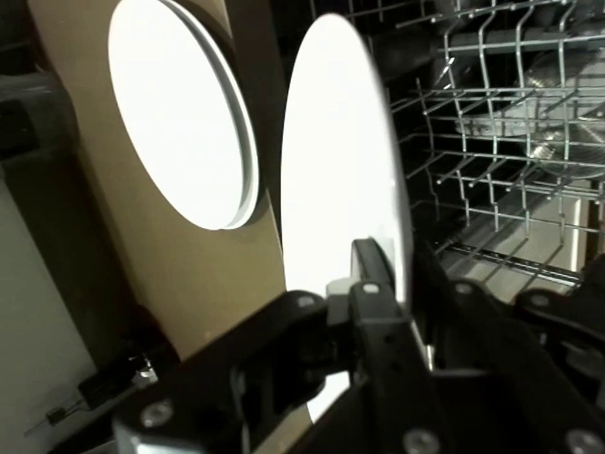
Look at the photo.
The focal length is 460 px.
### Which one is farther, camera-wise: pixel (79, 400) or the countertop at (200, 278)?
Pixel (79, 400)

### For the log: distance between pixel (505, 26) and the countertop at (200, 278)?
47.3 centimeters

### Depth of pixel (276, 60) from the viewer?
36.0 centimeters

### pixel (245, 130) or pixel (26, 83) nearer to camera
Pixel (245, 130)

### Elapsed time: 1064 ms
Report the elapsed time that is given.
1064 ms

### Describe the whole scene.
A black robotic gripper holds a white plate in the middle of the view. To the left, more white plates are stacked on a tan surface, and to the right is a wire dish rack with some glassware in it.

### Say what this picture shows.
A black gripper is holding a white plate between a stack of white plates and a wire rack.

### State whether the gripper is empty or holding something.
The gripper is holding something.

